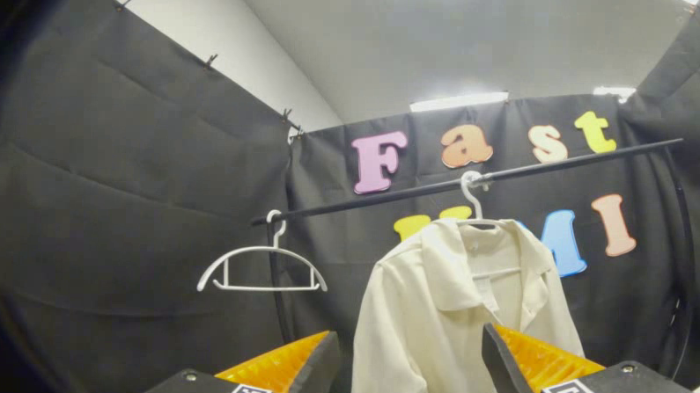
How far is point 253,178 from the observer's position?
1214 mm

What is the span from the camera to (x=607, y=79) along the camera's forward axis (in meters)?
1.647

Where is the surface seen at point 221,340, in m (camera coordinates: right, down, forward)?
(-0.471, 0.550, 0.777)

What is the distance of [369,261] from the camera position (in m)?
1.067

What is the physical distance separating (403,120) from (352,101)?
5.321 ft

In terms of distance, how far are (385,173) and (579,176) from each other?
2.847ft

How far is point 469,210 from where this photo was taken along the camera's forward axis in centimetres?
102.6

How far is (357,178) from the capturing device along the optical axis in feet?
4.242

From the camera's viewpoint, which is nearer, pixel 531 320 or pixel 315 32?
pixel 531 320

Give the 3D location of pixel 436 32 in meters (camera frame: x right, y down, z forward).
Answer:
(0.648, -1.574, 1.900)

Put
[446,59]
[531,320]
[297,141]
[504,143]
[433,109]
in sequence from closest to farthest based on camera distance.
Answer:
[531,320] < [504,143] < [433,109] < [297,141] < [446,59]

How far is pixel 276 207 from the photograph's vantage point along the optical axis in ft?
4.247

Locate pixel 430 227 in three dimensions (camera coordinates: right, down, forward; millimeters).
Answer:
(118, 53, 404)

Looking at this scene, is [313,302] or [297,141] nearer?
[313,302]

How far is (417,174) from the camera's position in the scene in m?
1.199

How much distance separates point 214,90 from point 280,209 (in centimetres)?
70.5

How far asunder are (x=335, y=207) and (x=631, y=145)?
1.356m

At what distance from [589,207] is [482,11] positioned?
1.923m

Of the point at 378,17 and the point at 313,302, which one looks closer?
the point at 313,302

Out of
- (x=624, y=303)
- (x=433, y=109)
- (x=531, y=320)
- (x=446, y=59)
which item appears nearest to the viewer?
(x=531, y=320)

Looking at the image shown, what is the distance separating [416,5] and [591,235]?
212.3cm

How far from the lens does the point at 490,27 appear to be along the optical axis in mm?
1734

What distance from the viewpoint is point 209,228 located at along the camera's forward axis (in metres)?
0.926
